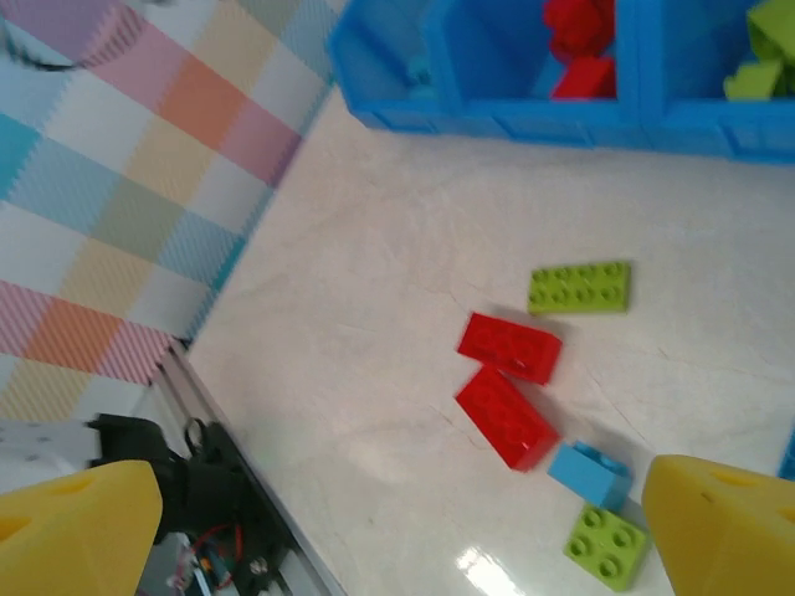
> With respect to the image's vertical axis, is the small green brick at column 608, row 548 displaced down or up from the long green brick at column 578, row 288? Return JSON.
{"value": "down"}
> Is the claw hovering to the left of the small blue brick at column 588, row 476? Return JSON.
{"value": true}
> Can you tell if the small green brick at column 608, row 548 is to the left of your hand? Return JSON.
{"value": false}
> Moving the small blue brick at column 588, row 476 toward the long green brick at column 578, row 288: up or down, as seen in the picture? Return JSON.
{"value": "up"}
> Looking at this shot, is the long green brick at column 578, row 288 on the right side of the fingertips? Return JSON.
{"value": true}
